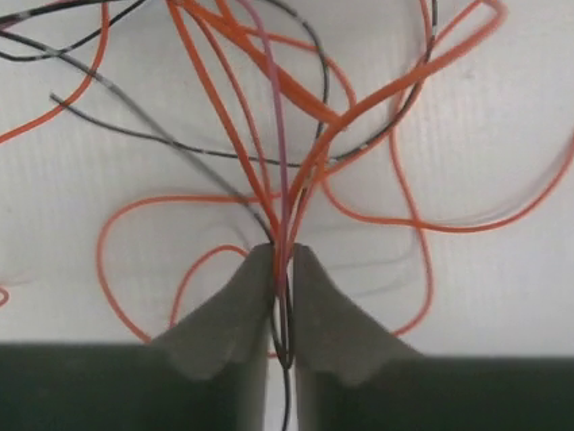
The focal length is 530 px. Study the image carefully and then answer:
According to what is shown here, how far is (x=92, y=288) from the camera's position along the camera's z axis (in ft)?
0.70

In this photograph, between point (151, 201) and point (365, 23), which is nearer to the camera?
point (365, 23)

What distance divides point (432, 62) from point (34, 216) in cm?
16.4

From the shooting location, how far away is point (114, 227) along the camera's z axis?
8.20 inches

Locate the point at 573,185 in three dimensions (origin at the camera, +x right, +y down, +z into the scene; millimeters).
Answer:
(105, -11, 192)

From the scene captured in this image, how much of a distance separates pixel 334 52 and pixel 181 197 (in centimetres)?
7.9

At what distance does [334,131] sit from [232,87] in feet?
0.13

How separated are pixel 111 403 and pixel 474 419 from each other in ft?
0.07

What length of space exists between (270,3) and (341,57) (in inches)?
1.24

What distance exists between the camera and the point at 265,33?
0.19 meters

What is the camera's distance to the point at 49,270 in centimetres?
21.5

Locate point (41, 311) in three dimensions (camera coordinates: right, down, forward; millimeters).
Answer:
(-103, 40, 219)

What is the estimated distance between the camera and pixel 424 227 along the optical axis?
199 mm

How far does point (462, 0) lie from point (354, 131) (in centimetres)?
5.8

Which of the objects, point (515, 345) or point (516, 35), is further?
point (515, 345)

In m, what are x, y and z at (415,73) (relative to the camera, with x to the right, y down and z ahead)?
(0.046, -0.051, 0.187)

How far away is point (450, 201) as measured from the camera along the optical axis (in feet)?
0.65

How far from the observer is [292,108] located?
0.633ft

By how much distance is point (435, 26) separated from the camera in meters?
0.18

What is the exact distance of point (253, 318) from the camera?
10.1cm

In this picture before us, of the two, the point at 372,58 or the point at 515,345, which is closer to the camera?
the point at 372,58
